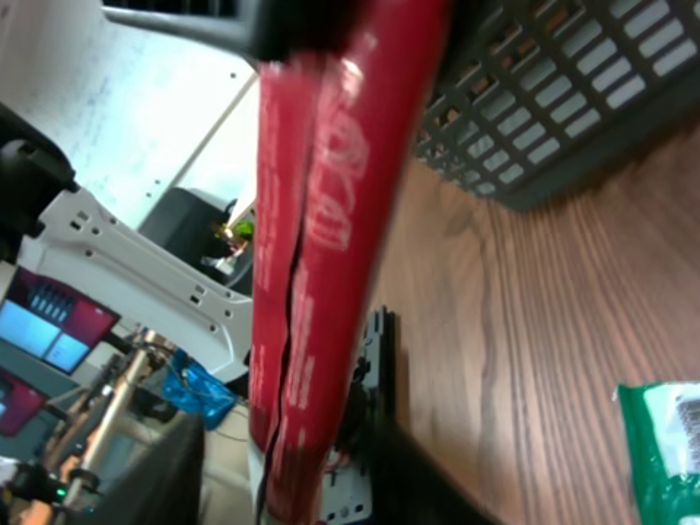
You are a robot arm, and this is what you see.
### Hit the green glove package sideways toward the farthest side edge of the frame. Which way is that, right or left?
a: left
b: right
a

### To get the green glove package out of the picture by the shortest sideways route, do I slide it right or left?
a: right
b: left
a

